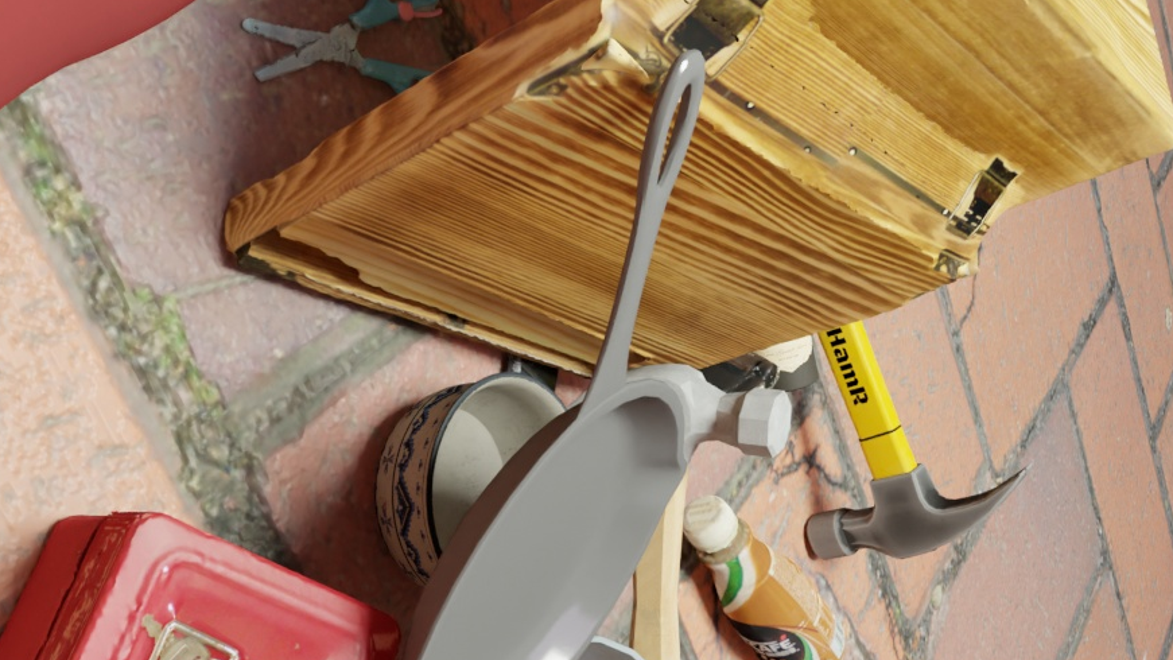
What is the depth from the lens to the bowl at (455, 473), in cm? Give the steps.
Edge pixels: (535, 379), (393, 558)
Actual size across the view ≈ 11.3 cm
Size in the image = √((535 - 393)² + (558 - 379)²) = 228 px
Focal length ≈ 1240 px
Distance = focal length × actual size / size in the image = 1240 × 11.3 / 228 = 61.5 cm
